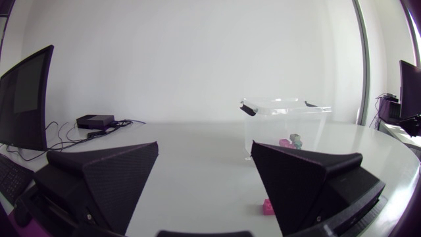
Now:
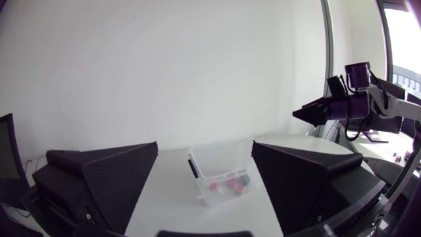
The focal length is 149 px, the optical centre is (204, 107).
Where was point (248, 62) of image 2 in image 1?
[293, 41]
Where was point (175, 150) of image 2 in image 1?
[218, 123]
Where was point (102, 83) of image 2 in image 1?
[151, 47]
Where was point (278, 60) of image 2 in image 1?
[319, 44]
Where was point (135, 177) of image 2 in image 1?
on the gripper
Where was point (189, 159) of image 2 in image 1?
[240, 105]
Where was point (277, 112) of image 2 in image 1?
[322, 98]
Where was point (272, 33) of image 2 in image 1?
[311, 18]
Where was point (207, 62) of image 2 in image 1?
[255, 36]
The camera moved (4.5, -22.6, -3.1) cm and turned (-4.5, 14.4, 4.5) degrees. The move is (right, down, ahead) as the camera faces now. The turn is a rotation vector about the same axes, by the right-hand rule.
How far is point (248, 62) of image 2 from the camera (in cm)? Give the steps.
Match in image 1: (293, 41)
Lens distortion: too large to triangulate
Depth by eye ≈ 83.0 cm
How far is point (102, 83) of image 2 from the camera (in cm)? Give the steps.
Match in image 1: (151, 47)
Lens distortion: too large to triangulate
Depth by eye ≈ 64.1 cm
